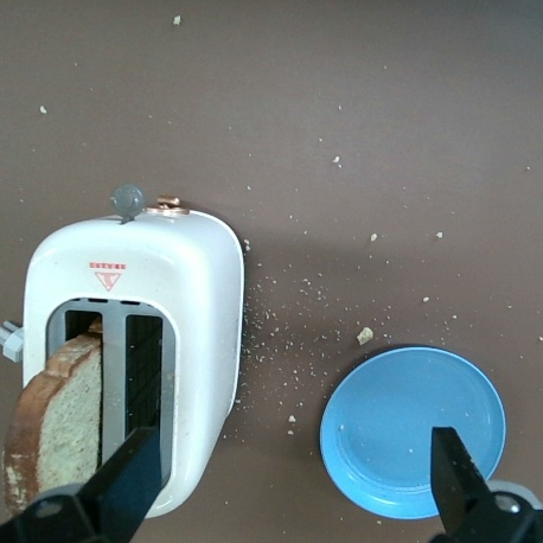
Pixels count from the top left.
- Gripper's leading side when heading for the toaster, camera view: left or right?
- Left.
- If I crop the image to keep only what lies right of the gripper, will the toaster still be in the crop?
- No.
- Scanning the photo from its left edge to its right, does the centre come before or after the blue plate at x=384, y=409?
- Before.
